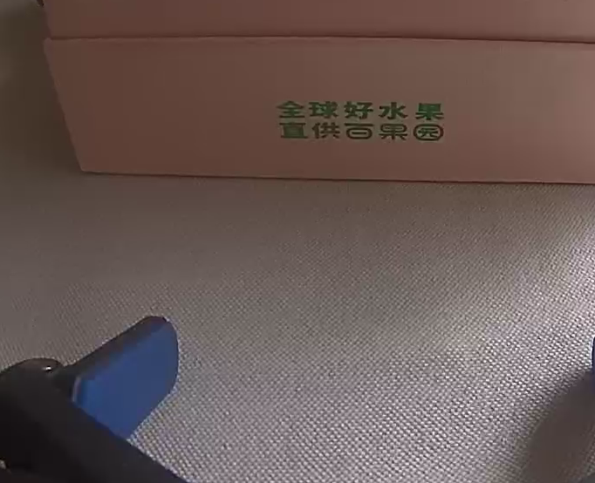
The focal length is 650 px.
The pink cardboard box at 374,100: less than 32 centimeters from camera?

yes

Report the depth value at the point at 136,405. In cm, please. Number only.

11.1

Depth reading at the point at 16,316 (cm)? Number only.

17.4

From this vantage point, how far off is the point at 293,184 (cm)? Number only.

20.2

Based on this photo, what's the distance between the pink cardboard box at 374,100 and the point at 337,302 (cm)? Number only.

5.8

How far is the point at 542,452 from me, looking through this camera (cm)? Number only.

13.1

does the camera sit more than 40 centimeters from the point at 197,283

no

